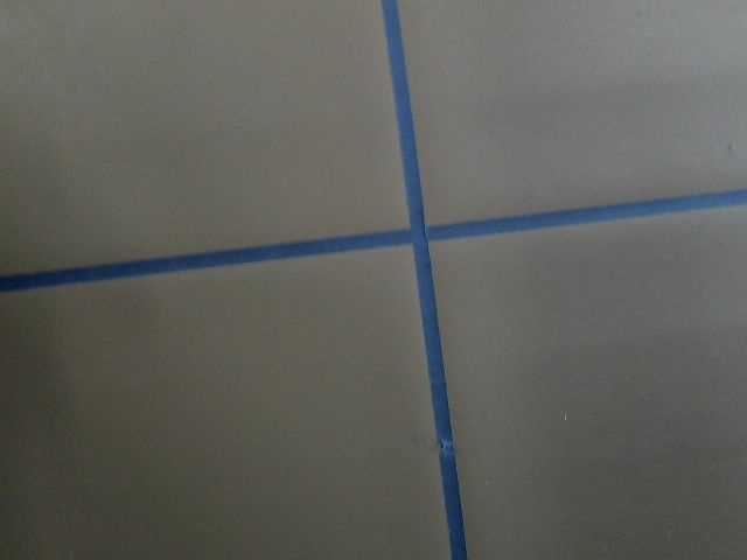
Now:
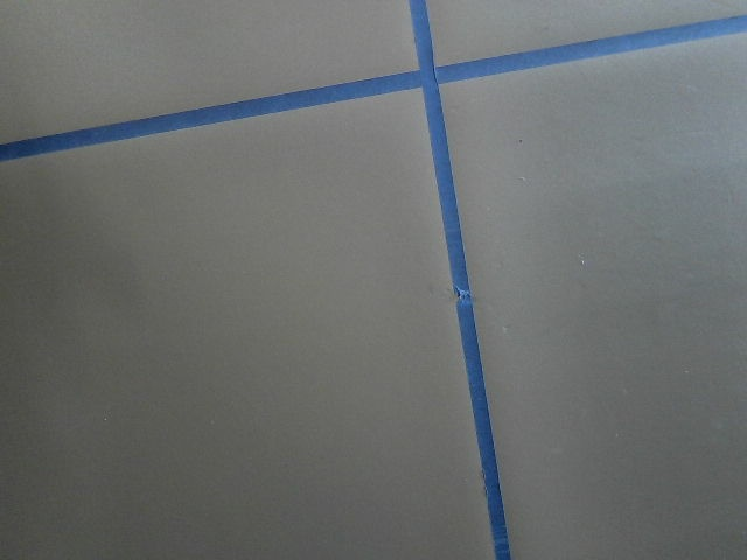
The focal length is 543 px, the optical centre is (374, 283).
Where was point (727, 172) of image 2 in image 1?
[705, 336]
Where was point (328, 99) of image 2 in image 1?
[322, 251]
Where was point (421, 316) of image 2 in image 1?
[404, 466]
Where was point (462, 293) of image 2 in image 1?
[445, 444]
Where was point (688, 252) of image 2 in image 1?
[668, 413]
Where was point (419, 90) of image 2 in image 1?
[409, 246]
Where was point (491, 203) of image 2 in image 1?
[476, 357]
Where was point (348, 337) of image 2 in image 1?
[329, 484]
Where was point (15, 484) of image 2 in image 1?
out of view
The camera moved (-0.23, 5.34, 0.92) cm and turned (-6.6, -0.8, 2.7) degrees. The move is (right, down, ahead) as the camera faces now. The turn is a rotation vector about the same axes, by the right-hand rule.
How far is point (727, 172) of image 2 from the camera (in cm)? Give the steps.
Match in image 1: (705, 336)
Lens distortion: small
Corrected for the turn = (705, 336) rotated by (6.6, 0.8, -2.7) degrees = (715, 258)
Shift in y = 258 - 172 = 86 px
Pixels from centre = 258 - 283 = -25 px
Depth = (focal length * move down - pixels from centre * move ahead) / shift = (543 * 5.34 - (-25) * 0.92) / 86 = (2899.62 - (-23)) / 86 = 2922.62 / 86 = 34.0 cm
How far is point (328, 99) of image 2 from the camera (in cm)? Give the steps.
Match in image 1: (322, 251)
Lens distortion: small
Corrected for the turn = (322, 251) rotated by (6.6, 0.8, -2.7) degrees = (326, 190)
Shift in y = 190 - 99 = 91 px
Pixels from centre = 190 - 283 = -93 px
Depth = (focal length * move down - pixels from centre * move ahead) / shift = (543 * 5.34 - (-93) * 0.92) / 91 = (2899.62 - (-85.56)) / 91 = 2985.18 / 91 = 32.8 cm
